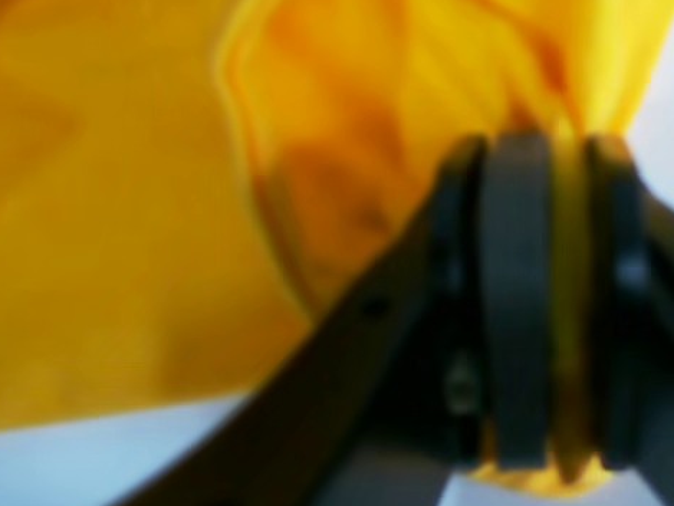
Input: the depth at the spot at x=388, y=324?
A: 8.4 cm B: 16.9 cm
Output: A: 8.4 cm
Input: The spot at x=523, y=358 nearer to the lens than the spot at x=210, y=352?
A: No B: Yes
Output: B: Yes
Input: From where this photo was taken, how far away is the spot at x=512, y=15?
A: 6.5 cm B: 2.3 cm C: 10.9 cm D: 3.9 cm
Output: C: 10.9 cm
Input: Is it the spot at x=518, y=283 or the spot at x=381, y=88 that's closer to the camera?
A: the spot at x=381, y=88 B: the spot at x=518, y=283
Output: B: the spot at x=518, y=283
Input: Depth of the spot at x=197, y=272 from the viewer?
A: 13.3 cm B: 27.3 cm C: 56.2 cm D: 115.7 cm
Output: A: 13.3 cm
